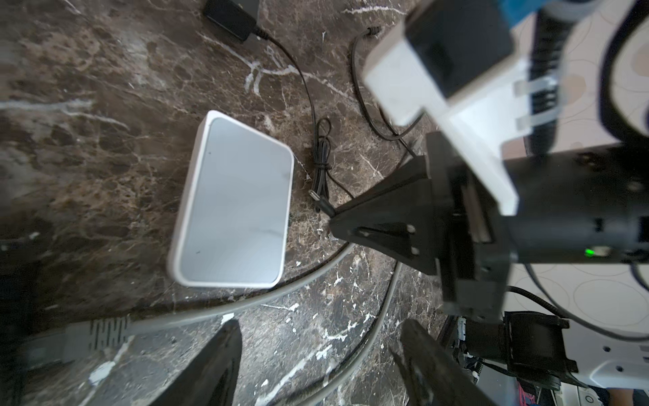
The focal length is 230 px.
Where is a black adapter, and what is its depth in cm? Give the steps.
Location: (231, 14)
Edges: (210, 20), (256, 20)
Size in pixels = 256 - 210 = 46 px
Physical size ≈ 3.6 cm
Distance from the camera = focal length × physical size / size in pixels = 230 × 3.6 / 46 = 18.0 cm
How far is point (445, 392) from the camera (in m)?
0.063
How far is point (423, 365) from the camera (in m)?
0.075
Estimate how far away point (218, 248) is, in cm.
13.9
